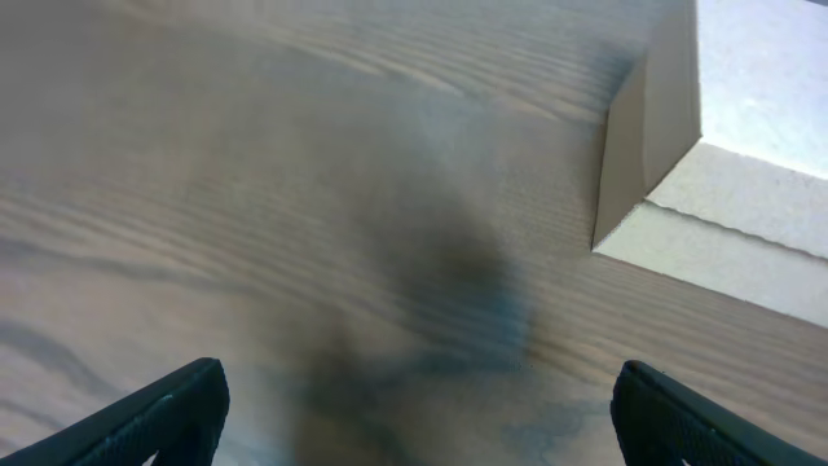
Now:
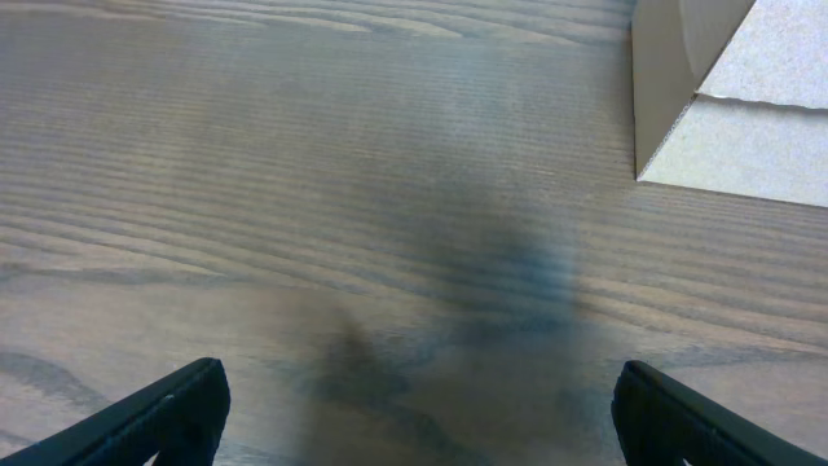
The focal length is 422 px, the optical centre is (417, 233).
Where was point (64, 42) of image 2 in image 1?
[91, 30]
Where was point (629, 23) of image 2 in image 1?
[607, 111]
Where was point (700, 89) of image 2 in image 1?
[648, 197]
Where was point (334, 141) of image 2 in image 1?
[339, 174]
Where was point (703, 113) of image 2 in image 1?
[649, 212]
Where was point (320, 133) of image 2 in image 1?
[327, 164]
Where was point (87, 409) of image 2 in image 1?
[85, 390]
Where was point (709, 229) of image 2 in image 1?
[643, 303]
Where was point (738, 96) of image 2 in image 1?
[675, 207]
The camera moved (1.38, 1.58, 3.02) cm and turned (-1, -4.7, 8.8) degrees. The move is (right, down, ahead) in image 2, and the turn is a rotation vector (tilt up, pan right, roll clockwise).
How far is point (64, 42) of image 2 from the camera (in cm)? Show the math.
Match in image 1: (91, 30)
Lens distortion: small
Corrected for the turn = (91, 30) rotated by (1, 4.7, -8.8) degrees = (115, 80)
Parallax in x = 115 - 64 = 51 px
Pixels from centre = 115 - 417 = -302 px
Depth = (focal length × move right - pixels from centre × move ahead) / parallax = (422 × 1.38 - (-302) × 3.02) / 51 = (582.36 - (-912.04)) / 51 = 1494.4 / 51 = 29.3 cm
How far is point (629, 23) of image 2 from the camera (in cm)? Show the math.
Match in image 1: (607, 111)
Lens distortion: small
Corrected for the turn = (607, 111) rotated by (1, 4.7, -8.8) degrees = (629, 66)
Parallax in y = 66 - 23 = 43 px
Pixels from centre = 66 - 233 = -167 px
Depth = (focal length × move down - pixels from centre × move ahead) / parallax = (422 × 1.58 - (-167) × 3.02) / 43 = (666.76 - (-504.34)) / 43 = 1171.1 / 43 = 27.2 cm
